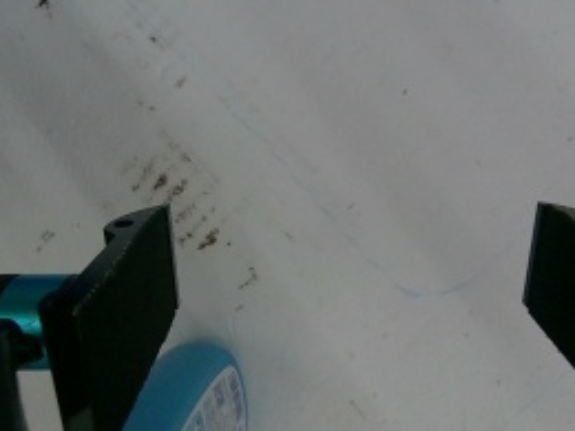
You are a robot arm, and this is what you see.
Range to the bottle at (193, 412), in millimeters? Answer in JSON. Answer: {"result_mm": 211}
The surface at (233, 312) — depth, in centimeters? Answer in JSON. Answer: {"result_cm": 28.7}
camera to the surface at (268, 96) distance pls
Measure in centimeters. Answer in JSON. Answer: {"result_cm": 28.1}
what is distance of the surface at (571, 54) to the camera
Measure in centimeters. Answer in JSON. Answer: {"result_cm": 25.9}
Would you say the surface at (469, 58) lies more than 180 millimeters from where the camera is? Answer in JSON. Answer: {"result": true}
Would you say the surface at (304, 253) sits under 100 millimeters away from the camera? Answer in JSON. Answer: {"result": false}
